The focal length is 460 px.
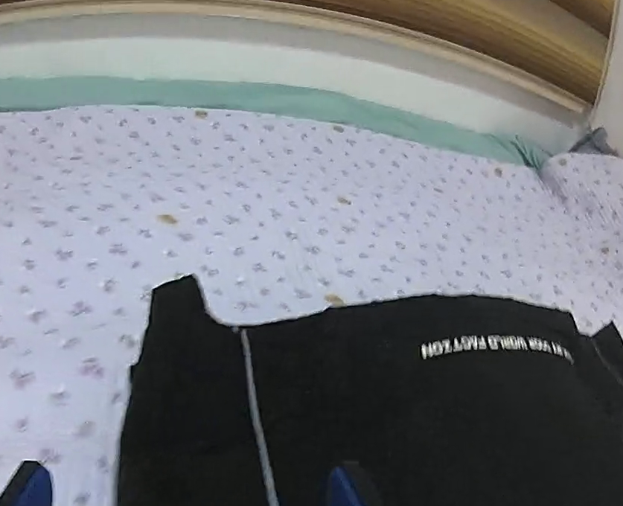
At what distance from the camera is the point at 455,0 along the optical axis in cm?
84.4

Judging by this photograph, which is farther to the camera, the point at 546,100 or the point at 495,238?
the point at 546,100

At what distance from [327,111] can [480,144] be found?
0.370 metres

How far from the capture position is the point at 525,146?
40.57 inches

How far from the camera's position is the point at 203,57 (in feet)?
2.712

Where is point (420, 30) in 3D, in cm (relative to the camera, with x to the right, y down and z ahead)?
(25.1, -46.9, 87.1)

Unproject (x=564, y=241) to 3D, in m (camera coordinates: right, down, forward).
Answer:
(0.498, -0.045, 0.801)

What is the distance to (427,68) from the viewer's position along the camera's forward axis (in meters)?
0.940

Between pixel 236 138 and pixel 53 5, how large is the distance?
0.434 meters

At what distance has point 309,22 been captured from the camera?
0.820m

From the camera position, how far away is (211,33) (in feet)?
2.633

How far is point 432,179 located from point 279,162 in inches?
11.28

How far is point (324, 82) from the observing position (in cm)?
91.6

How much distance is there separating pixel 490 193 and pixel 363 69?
0.351m

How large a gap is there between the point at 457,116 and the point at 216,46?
55.5 cm

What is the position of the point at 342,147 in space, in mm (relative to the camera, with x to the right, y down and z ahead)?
(60, -189, 815)

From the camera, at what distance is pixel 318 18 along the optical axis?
0.819 m

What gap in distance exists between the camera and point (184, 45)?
802 millimetres

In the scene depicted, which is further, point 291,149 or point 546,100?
point 546,100

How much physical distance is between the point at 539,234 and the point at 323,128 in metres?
0.444
